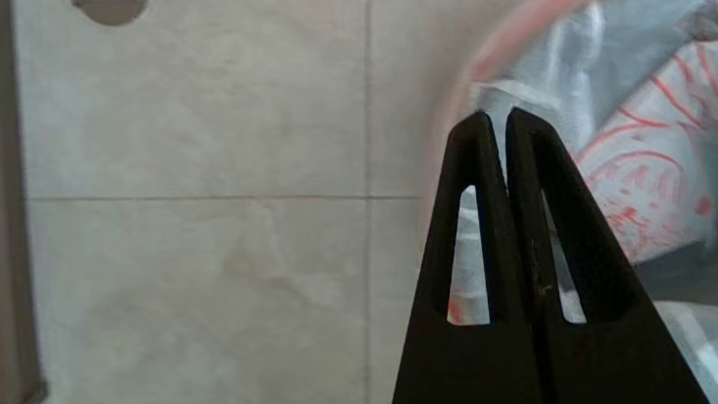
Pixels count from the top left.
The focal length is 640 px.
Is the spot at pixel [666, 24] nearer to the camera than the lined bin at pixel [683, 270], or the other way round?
the spot at pixel [666, 24]
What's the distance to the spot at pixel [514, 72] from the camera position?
31.4 cm
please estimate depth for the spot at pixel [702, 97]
33.2 cm
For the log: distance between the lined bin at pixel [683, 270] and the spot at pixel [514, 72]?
20.6 cm
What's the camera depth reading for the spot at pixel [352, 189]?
61.3 cm
